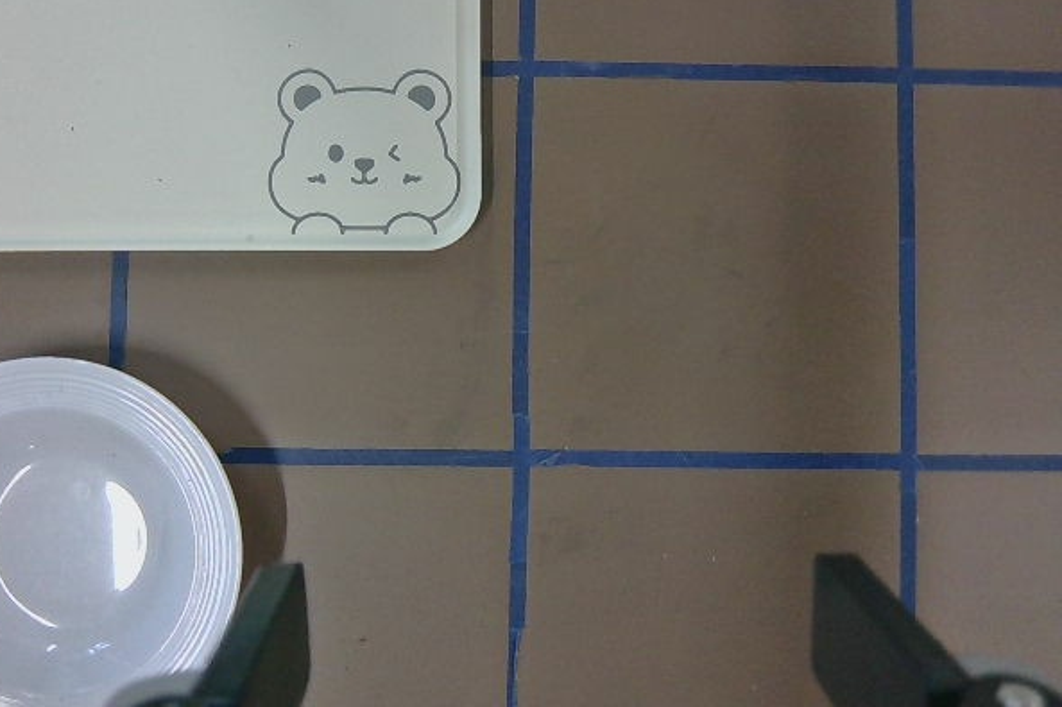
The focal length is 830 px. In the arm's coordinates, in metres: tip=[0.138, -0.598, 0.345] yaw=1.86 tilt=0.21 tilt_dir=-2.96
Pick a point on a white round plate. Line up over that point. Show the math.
White round plate: at (81, 541)
Spot straight below the gripper: (503, 427)
Gap right in the picture ≈ -0.253 m
Gap up in the picture ≈ -0.062 m
Picture right, in the arm's axes = (cos(yaw), sin(yaw)) = (cos(1.86), sin(1.86)) = (-0.285, 0.958)
Picture up, in the arm's axes = (-sin(yaw), cos(yaw)) = (-0.958, -0.285)
Move = gap right × picture right + gap up × picture up = -0.253 × (-0.285, 0.958) + (-0.062) × (-0.958, -0.285) = (0.132, -0.225) m
New position = tip + move = (0.138, -0.598) + (0.132, -0.225) = (0.270, -0.823) m
Length of the move = √(0.132² + (-0.225)²) = 0.261 m
Lined up already (within 0.02 m)? 0.261 ≥ 0.02, so no
